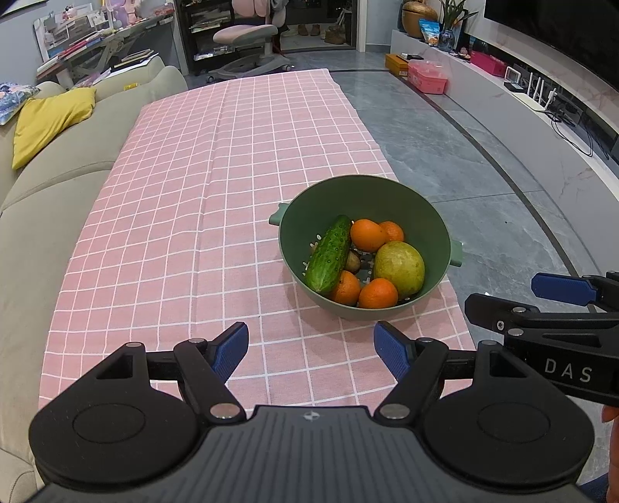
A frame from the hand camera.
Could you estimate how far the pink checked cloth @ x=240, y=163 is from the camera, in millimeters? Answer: 524
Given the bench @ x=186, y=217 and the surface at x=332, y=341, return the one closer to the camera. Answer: surface at x=332, y=341
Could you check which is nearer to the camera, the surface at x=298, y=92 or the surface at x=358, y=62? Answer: surface at x=298, y=92
